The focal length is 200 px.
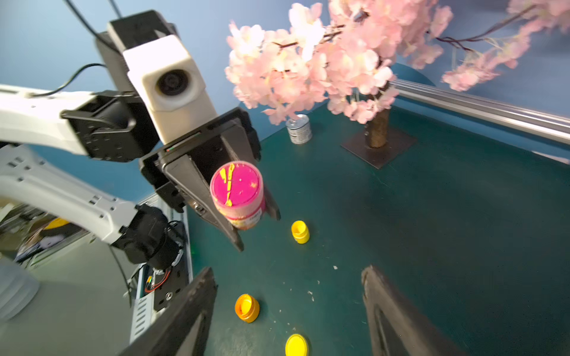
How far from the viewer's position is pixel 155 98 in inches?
4.89

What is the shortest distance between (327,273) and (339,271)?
23 millimetres

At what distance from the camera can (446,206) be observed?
387mm

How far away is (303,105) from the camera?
275 mm

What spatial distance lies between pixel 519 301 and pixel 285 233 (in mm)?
365

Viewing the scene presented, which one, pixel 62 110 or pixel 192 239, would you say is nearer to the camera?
pixel 62 110

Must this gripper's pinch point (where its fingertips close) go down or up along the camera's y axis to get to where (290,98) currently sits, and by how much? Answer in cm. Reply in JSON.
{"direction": "up", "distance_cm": 13.4}

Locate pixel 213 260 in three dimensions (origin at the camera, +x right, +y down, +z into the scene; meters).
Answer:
(-0.164, 0.198, 0.455)

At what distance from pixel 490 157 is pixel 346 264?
0.387 metres

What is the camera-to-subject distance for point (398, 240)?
14.55 inches

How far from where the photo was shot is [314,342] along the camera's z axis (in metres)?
0.303

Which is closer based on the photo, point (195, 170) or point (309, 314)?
point (195, 170)

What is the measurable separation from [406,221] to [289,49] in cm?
35.9

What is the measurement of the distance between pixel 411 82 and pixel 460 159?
249 millimetres

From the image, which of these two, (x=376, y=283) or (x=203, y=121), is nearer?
(x=376, y=283)

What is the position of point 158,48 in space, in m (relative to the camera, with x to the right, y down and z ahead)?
(-0.076, -0.066, 0.119)

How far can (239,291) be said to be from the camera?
1.276ft

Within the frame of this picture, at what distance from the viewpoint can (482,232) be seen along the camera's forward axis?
33.9cm

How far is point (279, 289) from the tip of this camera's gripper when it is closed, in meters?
0.319

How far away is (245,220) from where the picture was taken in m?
0.119

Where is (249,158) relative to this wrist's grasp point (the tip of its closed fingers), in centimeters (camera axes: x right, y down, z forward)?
(-3.1, -5.8, 7.5)

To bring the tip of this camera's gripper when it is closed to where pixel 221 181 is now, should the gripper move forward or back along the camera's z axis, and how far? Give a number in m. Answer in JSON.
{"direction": "forward", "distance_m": 0.021}

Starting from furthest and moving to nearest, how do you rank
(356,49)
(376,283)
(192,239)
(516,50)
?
(192,239) > (516,50) > (356,49) > (376,283)

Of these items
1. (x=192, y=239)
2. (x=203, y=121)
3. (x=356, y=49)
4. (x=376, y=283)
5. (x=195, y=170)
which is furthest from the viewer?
(x=192, y=239)

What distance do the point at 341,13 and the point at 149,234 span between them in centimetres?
54.2

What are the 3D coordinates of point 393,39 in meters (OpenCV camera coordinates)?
(0.164, -0.180, 0.304)

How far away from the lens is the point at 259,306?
360 mm
